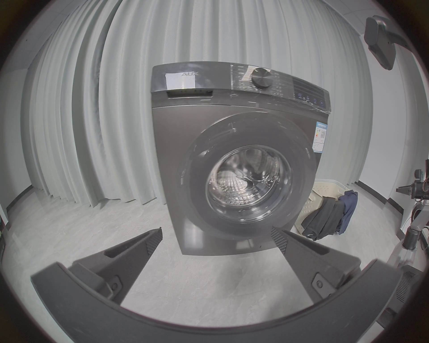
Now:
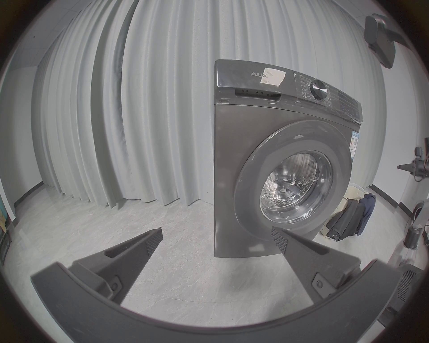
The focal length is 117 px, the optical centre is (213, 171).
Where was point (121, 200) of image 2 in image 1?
[103, 200]
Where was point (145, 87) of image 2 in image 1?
[119, 91]
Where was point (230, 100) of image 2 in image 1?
[164, 102]
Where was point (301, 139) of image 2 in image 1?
[241, 133]
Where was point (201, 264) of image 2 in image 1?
[169, 261]
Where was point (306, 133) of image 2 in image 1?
[247, 127]
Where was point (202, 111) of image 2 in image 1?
hidden
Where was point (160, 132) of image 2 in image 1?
[134, 134]
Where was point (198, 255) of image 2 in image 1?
[168, 252]
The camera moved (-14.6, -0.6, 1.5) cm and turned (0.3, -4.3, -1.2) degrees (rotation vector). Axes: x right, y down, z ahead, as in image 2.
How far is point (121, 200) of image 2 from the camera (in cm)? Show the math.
Match in image 1: (103, 200)
Lens distortion: too large to triangulate
Depth ≈ 97.7 cm
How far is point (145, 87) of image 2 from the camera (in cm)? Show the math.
Match in image 1: (119, 91)
Lens distortion: too large to triangulate
Depth ≈ 63.3 cm
